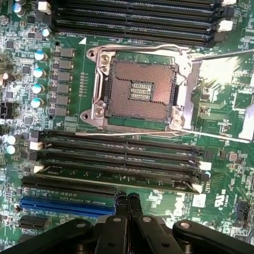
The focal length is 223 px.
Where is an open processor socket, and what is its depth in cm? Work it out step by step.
Position in the image: (137, 93)
Edges: (136, 46), (136, 119)
Span in pixels = 119 - 46 = 73 px
Real span ≈ 6.3 cm
Distance = focal length · real span / span in pixels = 223 · 6.3 / 73 = 19.2 cm
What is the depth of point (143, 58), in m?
0.19
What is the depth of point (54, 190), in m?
0.21
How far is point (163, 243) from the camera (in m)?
0.09
